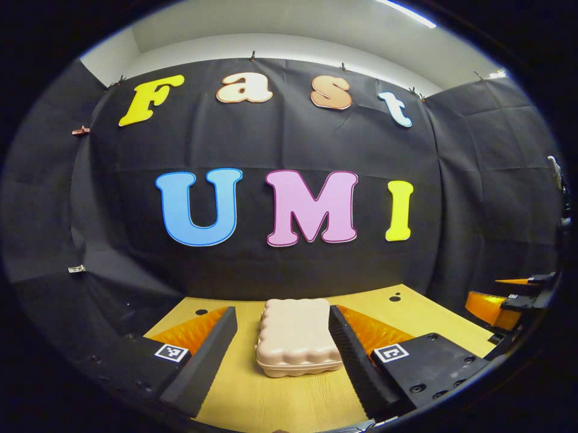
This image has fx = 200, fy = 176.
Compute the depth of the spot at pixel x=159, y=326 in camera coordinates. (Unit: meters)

~0.496 meters

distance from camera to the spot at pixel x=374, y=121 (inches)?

~29.6 inches

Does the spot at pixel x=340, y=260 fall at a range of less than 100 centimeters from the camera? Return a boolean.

true

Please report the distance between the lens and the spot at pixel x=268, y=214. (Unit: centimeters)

~70.8 centimeters

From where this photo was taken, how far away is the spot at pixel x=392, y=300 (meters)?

~0.732 meters

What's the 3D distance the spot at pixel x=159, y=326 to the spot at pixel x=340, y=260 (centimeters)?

~80.4 centimeters

